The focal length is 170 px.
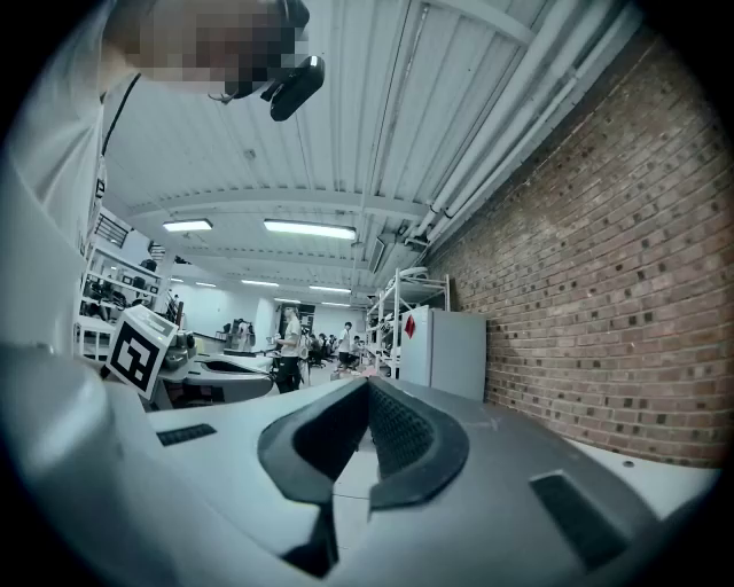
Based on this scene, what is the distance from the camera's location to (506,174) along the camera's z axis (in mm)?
1060

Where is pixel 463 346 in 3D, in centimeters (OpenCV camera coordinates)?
(70.9, 39.6, 116.2)

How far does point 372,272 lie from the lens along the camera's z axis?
11.639ft

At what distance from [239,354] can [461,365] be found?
2709 mm

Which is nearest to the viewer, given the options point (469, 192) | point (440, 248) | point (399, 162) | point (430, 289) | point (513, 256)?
point (513, 256)

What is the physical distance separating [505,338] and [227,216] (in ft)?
13.307

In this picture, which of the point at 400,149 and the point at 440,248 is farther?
the point at 440,248

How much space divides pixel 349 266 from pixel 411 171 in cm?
246.8

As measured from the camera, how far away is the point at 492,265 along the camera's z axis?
4.282 feet

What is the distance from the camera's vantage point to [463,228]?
175.6cm

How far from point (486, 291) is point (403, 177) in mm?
1486

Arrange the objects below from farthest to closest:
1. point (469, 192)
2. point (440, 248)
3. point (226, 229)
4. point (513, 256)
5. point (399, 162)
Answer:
point (226, 229), point (440, 248), point (399, 162), point (469, 192), point (513, 256)

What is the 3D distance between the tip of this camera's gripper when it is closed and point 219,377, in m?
0.171

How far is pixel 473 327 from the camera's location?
1.212 m

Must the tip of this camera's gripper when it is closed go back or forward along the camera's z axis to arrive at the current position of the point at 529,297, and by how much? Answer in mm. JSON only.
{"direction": "forward", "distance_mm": 815}

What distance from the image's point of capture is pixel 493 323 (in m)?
1.230

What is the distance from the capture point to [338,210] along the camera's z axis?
2318 millimetres

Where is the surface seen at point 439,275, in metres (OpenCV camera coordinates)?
(0.979, -0.244, 2.265)

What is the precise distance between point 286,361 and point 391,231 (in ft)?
8.311

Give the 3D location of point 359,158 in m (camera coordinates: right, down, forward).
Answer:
(-0.091, -1.395, 1.525)

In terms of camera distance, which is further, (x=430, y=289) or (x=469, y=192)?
(x=430, y=289)

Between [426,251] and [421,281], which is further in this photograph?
[426,251]

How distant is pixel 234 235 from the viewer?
296.7cm

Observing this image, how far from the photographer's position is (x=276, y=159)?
4.912 ft

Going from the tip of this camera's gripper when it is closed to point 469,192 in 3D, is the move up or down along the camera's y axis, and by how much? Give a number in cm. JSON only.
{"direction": "up", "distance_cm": 95.1}

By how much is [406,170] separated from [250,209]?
7.695 ft

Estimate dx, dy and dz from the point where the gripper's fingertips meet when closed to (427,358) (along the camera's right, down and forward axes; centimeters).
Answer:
(40.6, 38.7, 99.4)
